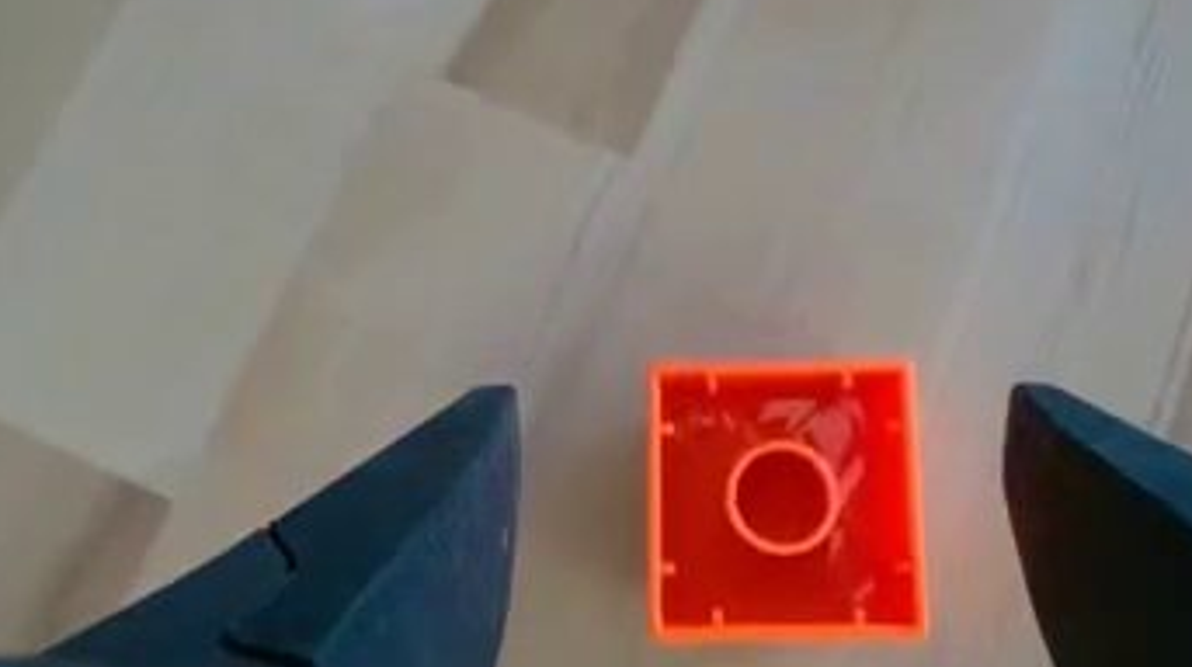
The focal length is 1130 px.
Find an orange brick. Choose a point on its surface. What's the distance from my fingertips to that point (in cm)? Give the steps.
Where the fingertips would meet: pixel (780, 431), depth ~ 10.9 cm
Orange brick: pixel (790, 495), depth ~ 13.2 cm
Forward = object depth - fingertip depth = 13.2 - 10.9 = 2.3 cm
Right of the fingertips ~ 0.3 cm
Down from the fingertips ~ 1.1 cm
Straight-line distance = sqrt(forward**2 + right**2 + down**2) = sqrt(2.3**2 + 0.3**2 + 1.1**2) = 2.6 cm
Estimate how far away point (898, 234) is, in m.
0.16
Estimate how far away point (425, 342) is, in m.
0.16
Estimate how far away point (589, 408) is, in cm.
15.4
